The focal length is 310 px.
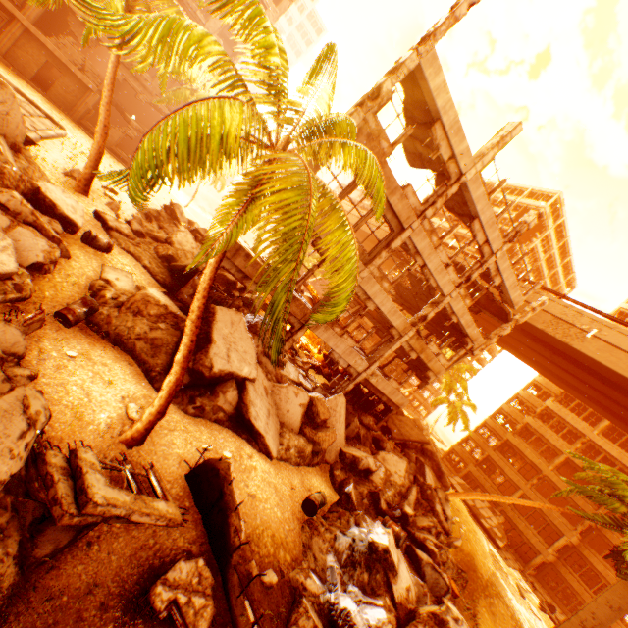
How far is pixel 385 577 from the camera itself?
876cm

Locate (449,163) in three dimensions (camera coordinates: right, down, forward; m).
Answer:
(5.54, -6.13, 12.79)

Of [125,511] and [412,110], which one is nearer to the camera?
[125,511]

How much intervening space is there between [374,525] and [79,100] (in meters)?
34.3

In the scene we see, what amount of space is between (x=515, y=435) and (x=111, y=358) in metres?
43.9

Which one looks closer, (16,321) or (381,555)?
(16,321)

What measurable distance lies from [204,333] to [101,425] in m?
4.19

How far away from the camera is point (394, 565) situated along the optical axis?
8.84 meters

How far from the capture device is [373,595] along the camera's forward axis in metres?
8.28

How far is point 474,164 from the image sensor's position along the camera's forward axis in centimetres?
1308

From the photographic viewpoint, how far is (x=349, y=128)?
24.4 feet

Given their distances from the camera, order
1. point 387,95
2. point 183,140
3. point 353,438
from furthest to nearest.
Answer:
1. point 353,438
2. point 387,95
3. point 183,140

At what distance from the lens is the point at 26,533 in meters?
4.54

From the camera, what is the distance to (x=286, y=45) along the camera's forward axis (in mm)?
65000

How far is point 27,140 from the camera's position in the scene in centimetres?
1259

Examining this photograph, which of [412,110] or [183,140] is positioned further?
[412,110]

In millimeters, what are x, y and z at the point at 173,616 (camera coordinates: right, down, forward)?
(-2360, 5073, 5262)

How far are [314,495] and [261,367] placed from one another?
4.91 metres

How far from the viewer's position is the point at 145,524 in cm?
591

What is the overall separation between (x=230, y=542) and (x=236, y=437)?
3703mm

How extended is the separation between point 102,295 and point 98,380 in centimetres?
307

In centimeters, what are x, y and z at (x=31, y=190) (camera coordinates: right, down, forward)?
(-863, -377, 960)

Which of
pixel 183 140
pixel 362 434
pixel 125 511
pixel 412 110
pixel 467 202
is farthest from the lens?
pixel 362 434
